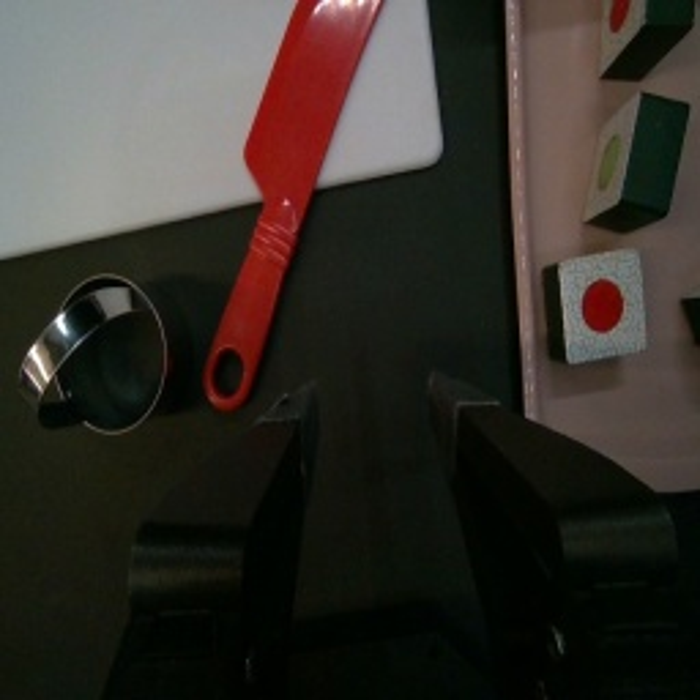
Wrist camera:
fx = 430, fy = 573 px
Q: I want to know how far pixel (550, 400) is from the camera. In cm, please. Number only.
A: 21.6
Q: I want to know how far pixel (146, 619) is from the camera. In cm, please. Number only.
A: 6.9
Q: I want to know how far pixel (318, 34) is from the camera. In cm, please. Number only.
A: 21.3
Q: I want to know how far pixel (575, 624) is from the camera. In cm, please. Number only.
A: 6.8
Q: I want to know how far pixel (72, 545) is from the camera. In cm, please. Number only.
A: 23.1
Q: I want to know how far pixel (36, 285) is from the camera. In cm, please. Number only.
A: 23.0
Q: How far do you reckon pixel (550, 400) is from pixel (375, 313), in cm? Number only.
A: 9.5
